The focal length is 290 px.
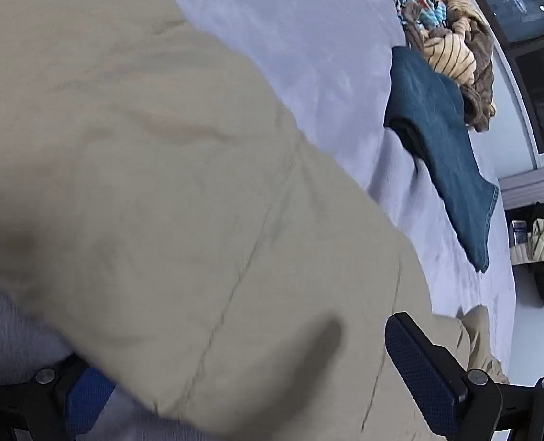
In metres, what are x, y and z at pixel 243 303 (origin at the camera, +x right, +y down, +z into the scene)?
(-0.010, 0.029, 0.101)

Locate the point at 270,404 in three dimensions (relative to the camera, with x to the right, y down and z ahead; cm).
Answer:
(0.0, 7.0, 9.7)

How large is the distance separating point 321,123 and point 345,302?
0.405ft

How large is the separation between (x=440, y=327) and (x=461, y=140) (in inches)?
14.06

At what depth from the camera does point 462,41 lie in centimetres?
42.3

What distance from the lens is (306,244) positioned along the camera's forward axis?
123mm

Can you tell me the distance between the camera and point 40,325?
6.6cm

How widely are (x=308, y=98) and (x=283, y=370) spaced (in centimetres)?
16.9

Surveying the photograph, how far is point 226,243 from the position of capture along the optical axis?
0.335 ft

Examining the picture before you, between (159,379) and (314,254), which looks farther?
(314,254)

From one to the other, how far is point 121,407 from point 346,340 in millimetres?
97

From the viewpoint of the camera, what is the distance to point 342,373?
11.6 cm

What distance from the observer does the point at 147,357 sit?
7.7cm

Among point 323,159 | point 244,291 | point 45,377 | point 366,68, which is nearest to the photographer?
point 45,377

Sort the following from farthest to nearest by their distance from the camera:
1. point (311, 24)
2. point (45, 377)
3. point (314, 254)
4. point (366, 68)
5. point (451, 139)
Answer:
point (451, 139)
point (366, 68)
point (311, 24)
point (314, 254)
point (45, 377)

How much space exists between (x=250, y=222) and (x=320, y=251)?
0.036 metres

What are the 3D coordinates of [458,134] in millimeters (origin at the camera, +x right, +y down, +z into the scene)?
(334, -154, 436)

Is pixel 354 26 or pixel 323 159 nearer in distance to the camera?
pixel 323 159

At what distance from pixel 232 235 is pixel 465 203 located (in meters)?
0.480

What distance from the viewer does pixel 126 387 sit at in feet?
0.244

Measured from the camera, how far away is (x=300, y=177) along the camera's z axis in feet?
0.436

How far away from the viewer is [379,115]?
276 mm

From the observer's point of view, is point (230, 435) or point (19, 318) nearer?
point (19, 318)
